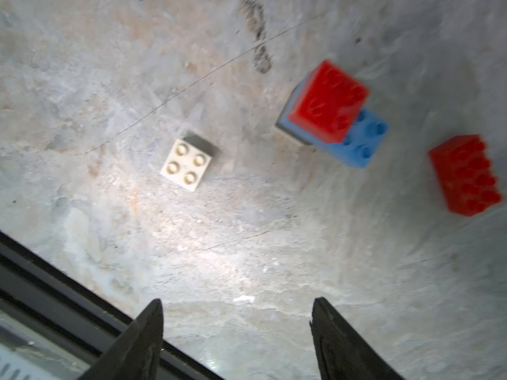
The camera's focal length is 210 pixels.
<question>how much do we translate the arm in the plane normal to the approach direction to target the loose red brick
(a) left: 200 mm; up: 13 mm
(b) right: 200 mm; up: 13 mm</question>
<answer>(b)</answer>
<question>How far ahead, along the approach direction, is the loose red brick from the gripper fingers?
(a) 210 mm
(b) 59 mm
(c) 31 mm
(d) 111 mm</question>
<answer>(d)</answer>
